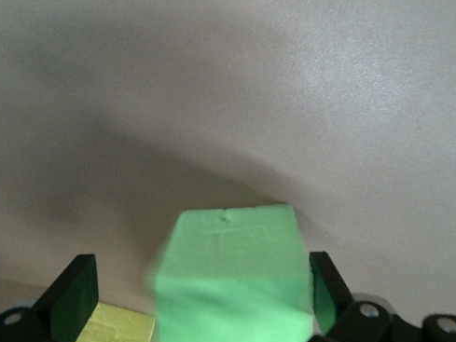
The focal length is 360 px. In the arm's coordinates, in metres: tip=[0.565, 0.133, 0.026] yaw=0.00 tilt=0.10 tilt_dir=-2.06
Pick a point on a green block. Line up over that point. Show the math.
Green block: at (230, 275)
Going straight down, the gripper lands at: (204, 257)
Offset right in the image: about 0.013 m
Offset up in the image: about 0.012 m, after correcting for the viewing angle (in raw pixels, the point is below the landing spot)
Image right, in the arm's axes = (cos(yaw), sin(yaw)) = (cos(0.00), sin(0.00)) = (1.000, 0.000)
Image up, in the arm's axes = (-sin(yaw), cos(yaw)) = (0.000, 1.000)
Move = offset right * image right + offset up * image up = 0.013 * (1.000, 0.000) + 0.012 * (0.000, 1.000) = (0.013, 0.012) m
New position = tip + move = (0.565, 0.133) + (0.013, 0.012) = (0.578, 0.145) m
Length of the move = sqrt(0.013^2 + 0.012^2) = 0.018 m
Lined up before moving (within 0.02 m)? 0.018 < 0.02, so yes
